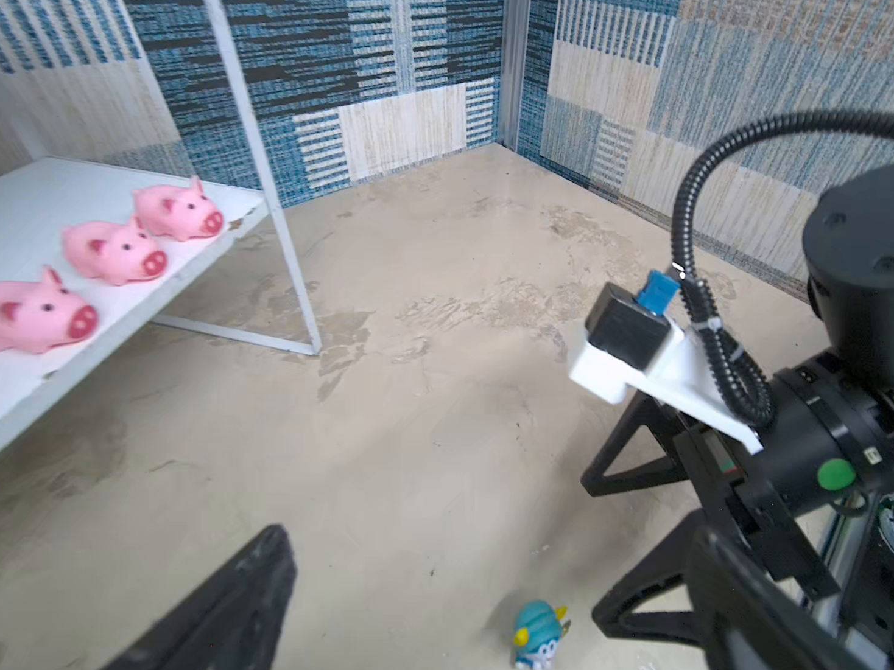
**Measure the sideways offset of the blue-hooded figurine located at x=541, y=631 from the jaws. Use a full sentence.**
The TCP must translate sideways to align with the blue-hooded figurine located at x=541, y=631, by 28mm to the right.

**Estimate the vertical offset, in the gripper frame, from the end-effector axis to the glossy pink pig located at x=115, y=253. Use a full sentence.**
Looking through the wrist camera, the vertical separation between the gripper's forward line and the glossy pink pig located at x=115, y=253 is 18mm up.

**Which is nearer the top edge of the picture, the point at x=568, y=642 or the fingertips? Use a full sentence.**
The fingertips are closer to the top edge than the point at x=568, y=642.

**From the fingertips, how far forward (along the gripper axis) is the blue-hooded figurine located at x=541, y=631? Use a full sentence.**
Counting only the direction the gripper points, the blue-hooded figurine located at x=541, y=631 is ahead of the jaw tips by 72mm.

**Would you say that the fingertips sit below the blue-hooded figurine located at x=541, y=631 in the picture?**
No.

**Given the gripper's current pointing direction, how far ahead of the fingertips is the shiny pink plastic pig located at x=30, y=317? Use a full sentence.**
Projected onto the approach axis, the distance from the fingertips to the shiny pink plastic pig located at x=30, y=317 comes to 105mm.

